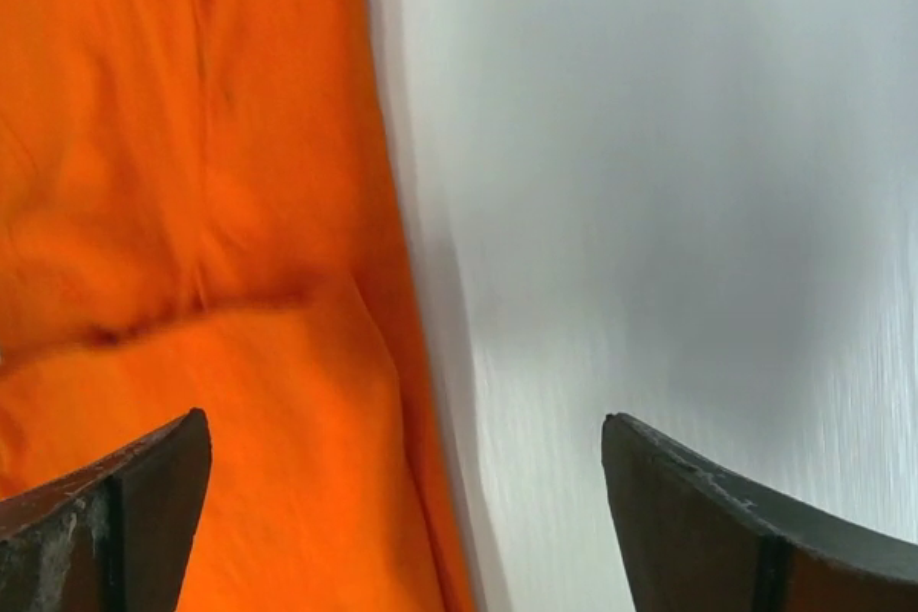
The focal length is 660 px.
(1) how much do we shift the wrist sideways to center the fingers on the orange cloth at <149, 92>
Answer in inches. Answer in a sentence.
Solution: With respect to the gripper tips, the lateral displacement of the orange cloth at <149, 92> is 3.3 inches left.
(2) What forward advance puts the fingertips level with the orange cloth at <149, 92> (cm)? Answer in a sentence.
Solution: In the pointing direction, the distance still to close between the jaws and the orange cloth at <149, 92> is 11.8 centimetres.
